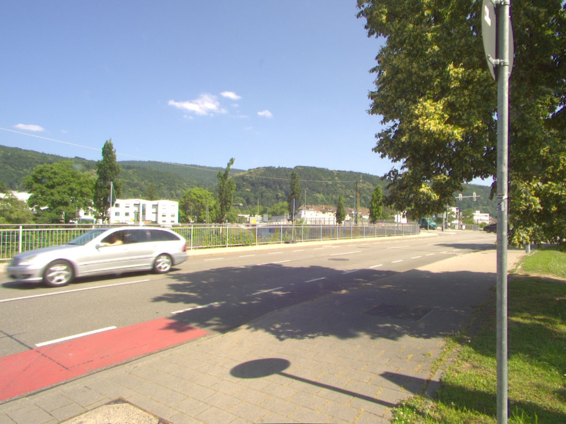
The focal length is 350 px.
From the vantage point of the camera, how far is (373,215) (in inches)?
1501

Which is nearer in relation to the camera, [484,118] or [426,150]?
[484,118]

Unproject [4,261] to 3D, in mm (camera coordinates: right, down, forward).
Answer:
(-9688, 1670, 12328)

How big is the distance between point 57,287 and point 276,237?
19262 millimetres

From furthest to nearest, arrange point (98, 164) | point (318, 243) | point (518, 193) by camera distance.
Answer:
point (318, 243) > point (98, 164) > point (518, 193)

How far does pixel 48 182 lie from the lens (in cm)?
8040

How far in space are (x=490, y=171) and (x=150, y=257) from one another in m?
8.81

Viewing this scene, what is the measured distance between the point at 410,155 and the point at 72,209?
91462 mm

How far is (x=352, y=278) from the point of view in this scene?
972cm

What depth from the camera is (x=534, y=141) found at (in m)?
4.01

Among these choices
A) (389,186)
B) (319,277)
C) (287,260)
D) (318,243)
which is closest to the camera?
(389,186)

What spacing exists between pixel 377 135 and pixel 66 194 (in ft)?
300

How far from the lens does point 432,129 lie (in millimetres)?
3421

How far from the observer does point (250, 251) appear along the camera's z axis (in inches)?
741

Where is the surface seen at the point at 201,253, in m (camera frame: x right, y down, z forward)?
(-3.81, 1.90, 16.48)

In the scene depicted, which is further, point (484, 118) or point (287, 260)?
point (287, 260)

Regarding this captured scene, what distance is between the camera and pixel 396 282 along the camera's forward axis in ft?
27.0

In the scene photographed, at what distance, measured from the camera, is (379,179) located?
5.06m

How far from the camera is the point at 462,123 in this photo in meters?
3.62

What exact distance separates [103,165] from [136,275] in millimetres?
8849

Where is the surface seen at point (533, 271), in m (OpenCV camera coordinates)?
(7.24, 1.64, 9.82)

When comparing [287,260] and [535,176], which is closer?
[535,176]

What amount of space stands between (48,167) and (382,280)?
9263 centimetres
